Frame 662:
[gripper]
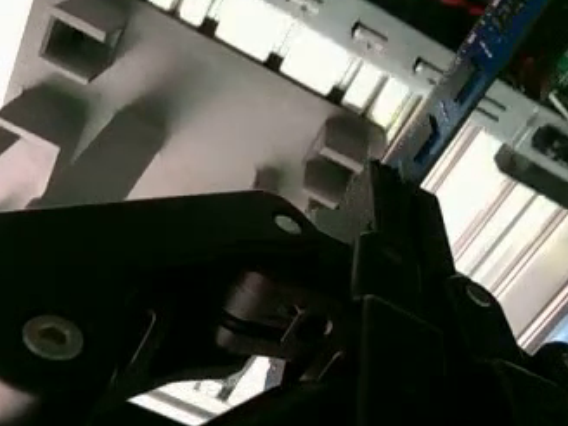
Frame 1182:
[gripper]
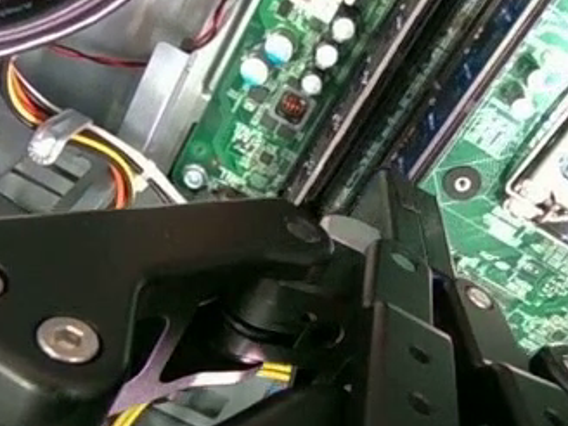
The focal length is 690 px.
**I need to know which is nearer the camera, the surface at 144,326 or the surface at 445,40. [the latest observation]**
In the comparison between the surface at 144,326 and the surface at 445,40, the closer to the camera is the surface at 144,326.

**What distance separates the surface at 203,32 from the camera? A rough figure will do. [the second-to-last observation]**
By my estimate, the surface at 203,32 is 388 millimetres from the camera.

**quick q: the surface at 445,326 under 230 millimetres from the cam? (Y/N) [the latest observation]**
Y.

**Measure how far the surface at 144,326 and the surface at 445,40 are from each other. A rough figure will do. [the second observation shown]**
The estimated distance from the surface at 445,40 to the surface at 144,326 is 126 millimetres.

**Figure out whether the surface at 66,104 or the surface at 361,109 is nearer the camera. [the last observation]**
Of the surface at 361,109 and the surface at 66,104, the shallower in depth is the surface at 361,109.

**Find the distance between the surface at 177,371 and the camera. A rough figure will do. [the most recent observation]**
The depth at the surface at 177,371 is 106 millimetres.

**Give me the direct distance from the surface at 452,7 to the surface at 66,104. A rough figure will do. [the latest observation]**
A string stretched from the surface at 452,7 to the surface at 66,104 would measure 129 millimetres.

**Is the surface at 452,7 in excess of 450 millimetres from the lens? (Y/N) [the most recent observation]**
N.

